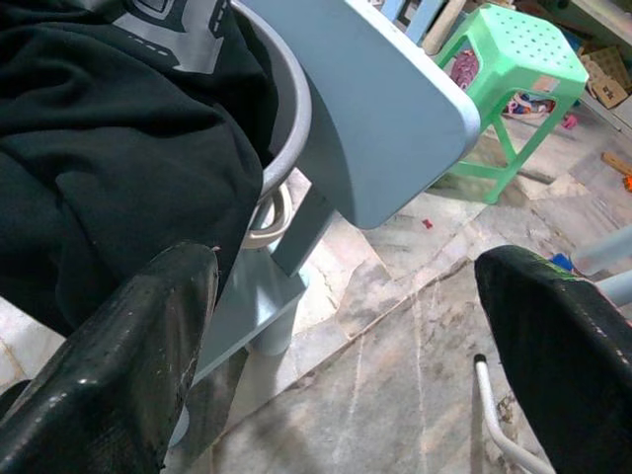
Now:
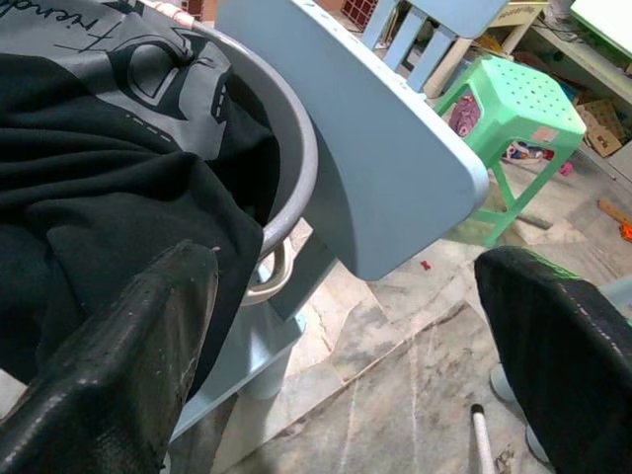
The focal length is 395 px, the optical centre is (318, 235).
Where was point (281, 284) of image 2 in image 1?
[282, 230]
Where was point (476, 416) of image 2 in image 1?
[479, 365]
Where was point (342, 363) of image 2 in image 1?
[347, 320]
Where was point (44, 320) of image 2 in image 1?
[60, 259]
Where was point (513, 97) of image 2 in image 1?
[512, 46]
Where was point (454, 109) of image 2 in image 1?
[454, 64]
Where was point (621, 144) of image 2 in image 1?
[627, 94]
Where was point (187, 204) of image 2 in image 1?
[188, 149]
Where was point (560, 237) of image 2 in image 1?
[563, 191]
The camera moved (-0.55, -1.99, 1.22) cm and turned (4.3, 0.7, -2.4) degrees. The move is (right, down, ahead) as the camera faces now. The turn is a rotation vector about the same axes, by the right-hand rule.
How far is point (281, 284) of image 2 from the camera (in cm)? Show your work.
In image 1: (282, 230)
Lens distortion: small
Without the rotation = (282, 230) rotated by (-4.3, -0.7, 2.4) degrees = (277, 258)
Parallax in y = 258 - 284 = -26 px
Pixels from centre = 258 - 235 = 23 px
Depth = (focal length * move down - pixels from centre * move ahead) / parallax = (395 * (-1.99) - 23 * 1.22) / (-26) = (-786.05 - 28.06) / (-26) = -814.11 / (-26) = 31.3 cm
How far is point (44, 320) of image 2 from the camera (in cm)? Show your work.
In image 1: (60, 259)
Lens distortion: small
Without the rotation = (60, 259) rotated by (-4.3, -0.7, 2.4) degrees = (50, 278)
Parallax in y = 278 - 320 = -42 px
Pixels from centre = 278 - 235 = 43 px
Depth = (focal length * move down - pixels from centre * move ahead) / parallax = (395 * (-1.99) - 43 * 1.22) / (-42) = (-786.05 - 52.46) / (-42) = -838.51 / (-42) = 20.0 cm
